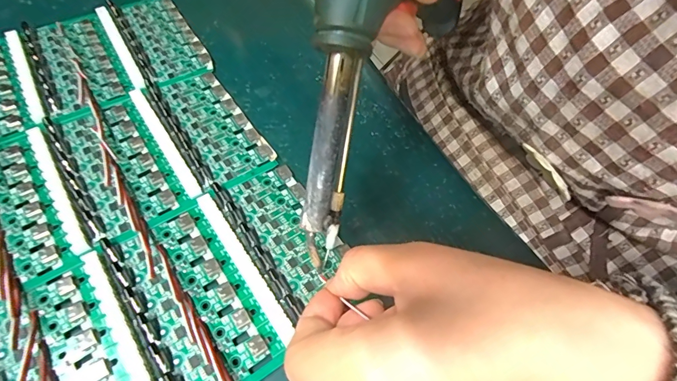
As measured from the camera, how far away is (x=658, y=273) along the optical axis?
25.0 centimetres

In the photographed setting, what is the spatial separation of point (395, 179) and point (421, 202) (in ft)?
0.07

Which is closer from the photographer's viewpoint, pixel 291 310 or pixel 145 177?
pixel 291 310

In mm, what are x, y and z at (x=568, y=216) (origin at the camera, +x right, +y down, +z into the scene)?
(156, 17, 269)

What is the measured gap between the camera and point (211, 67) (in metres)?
0.29

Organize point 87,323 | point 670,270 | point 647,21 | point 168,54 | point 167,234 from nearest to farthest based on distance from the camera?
point 647,21
point 87,323
point 167,234
point 670,270
point 168,54

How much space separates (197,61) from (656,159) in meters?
0.28

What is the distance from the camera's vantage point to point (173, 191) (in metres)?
0.23

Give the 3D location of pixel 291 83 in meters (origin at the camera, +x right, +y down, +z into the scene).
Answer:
(-0.034, -0.079, 0.292)

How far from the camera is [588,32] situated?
0.561 feet

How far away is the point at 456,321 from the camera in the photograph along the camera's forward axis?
0.13 meters

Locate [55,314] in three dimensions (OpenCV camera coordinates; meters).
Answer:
(-0.138, 0.061, 0.193)

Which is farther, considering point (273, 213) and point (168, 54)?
point (168, 54)

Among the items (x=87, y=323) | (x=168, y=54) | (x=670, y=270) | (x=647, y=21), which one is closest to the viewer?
(x=647, y=21)

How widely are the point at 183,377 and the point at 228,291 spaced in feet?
0.14

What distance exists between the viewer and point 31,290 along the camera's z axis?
7.78 inches

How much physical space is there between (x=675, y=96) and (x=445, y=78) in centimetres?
17.8

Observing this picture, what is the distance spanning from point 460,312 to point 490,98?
0.15 m

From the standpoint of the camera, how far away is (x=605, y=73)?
169mm

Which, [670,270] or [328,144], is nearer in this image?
[328,144]

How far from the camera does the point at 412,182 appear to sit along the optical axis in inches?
9.77

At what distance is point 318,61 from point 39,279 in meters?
0.22

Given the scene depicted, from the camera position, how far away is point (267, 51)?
0.31 m
